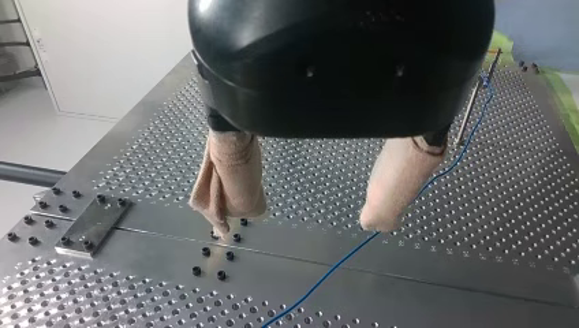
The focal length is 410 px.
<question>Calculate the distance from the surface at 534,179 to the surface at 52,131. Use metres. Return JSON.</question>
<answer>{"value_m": 1.975}</answer>
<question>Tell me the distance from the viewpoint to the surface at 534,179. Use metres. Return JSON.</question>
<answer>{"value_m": 0.656}</answer>
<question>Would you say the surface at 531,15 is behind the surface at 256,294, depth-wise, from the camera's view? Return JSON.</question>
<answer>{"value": true}</answer>
